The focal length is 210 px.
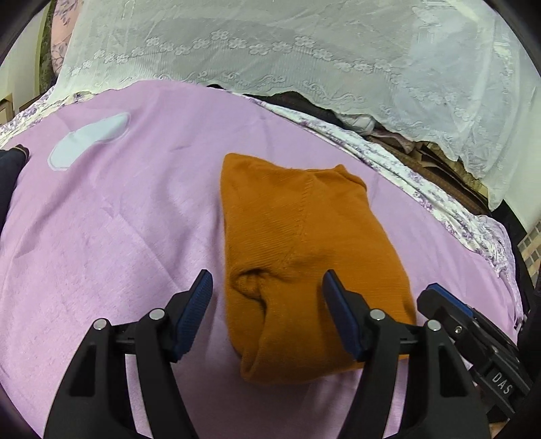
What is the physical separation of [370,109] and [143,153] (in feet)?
1.868

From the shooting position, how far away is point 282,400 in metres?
0.096

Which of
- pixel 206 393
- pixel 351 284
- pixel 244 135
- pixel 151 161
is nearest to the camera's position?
pixel 206 393

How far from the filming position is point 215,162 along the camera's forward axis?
0.239m

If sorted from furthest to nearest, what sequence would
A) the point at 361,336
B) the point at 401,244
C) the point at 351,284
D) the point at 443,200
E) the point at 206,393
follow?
the point at 443,200
the point at 401,244
the point at 351,284
the point at 206,393
the point at 361,336

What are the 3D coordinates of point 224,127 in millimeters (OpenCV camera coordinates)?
(-74, -156, 312)

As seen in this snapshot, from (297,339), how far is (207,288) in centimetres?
5.7

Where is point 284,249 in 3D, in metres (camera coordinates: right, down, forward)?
(0.010, 0.017, 0.132)

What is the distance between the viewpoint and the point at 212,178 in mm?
217

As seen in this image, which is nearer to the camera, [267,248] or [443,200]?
[267,248]

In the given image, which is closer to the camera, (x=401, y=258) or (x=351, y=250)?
(x=351, y=250)

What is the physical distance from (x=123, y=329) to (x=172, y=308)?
0.084ft

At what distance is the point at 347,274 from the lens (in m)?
0.128

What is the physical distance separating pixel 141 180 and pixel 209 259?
112mm

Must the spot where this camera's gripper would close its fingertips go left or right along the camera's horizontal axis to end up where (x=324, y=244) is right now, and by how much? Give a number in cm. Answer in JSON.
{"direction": "right", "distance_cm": 3.8}

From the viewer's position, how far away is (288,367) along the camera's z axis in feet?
0.310

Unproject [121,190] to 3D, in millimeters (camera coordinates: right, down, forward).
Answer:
(-141, -30, 162)

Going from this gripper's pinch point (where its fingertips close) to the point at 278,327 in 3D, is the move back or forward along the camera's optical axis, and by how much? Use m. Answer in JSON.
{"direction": "back", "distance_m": 0.026}

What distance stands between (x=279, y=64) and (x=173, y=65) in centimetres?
32.3

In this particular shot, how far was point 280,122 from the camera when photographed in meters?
0.390

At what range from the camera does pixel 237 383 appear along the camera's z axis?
9.9 centimetres

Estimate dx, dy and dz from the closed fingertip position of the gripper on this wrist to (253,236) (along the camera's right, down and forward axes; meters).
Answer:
(-0.011, -0.025, 0.010)

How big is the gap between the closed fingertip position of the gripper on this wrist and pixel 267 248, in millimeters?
18

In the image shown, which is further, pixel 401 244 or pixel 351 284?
pixel 401 244

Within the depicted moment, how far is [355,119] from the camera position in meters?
0.515

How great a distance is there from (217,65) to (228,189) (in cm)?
52.8

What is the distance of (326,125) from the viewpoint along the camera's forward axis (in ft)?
1.496
